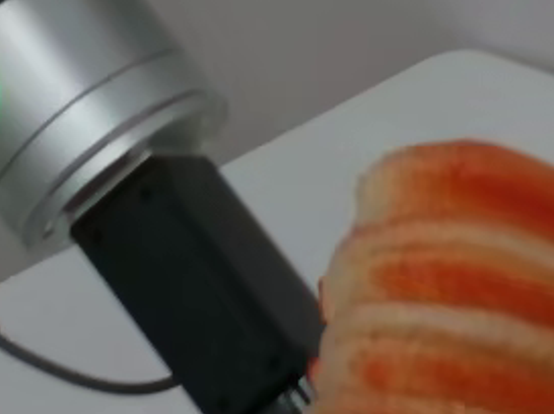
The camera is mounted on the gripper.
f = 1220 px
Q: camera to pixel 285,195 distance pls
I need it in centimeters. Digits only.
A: 71.4
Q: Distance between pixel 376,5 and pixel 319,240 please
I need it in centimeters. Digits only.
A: 25.8
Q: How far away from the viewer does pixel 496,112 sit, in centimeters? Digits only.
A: 72.0
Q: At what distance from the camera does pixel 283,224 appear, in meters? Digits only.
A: 0.684
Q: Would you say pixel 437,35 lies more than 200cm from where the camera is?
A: No.
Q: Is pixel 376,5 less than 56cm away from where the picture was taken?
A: No.
